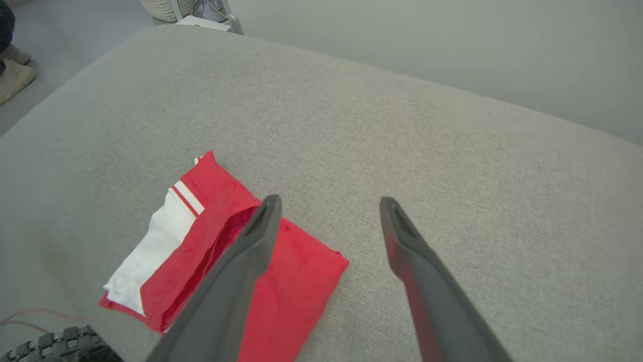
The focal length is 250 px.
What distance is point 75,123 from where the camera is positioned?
1.328 feet

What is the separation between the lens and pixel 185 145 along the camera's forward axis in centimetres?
34.6

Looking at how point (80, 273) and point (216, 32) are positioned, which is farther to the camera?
point (216, 32)

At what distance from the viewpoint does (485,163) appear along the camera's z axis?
29.8cm

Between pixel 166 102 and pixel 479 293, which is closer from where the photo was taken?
pixel 479 293

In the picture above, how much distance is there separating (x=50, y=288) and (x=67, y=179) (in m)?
0.153

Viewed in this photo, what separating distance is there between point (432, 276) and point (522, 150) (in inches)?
13.17

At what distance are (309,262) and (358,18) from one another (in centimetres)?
57.0

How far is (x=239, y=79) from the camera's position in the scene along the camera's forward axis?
41.1 cm

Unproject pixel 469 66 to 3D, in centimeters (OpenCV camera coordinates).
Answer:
(31.6, -23.9, 50.5)

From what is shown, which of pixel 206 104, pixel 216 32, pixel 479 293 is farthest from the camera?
pixel 216 32

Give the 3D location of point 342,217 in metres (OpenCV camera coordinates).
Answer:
(0.026, 0.042, 0.273)

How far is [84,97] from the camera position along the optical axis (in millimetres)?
440

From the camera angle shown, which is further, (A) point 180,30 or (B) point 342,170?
(A) point 180,30

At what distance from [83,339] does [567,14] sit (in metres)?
0.992

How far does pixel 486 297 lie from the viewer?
22.4cm

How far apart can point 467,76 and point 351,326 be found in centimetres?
55.0

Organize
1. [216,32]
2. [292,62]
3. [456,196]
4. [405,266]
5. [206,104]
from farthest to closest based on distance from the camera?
[216,32], [292,62], [206,104], [456,196], [405,266]

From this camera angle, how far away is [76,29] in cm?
163.8

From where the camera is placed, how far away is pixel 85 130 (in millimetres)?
392

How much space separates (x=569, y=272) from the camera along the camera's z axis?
229 mm

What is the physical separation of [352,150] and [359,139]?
0.066ft

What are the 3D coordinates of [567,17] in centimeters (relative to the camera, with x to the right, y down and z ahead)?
(39.0, -25.6, 35.9)
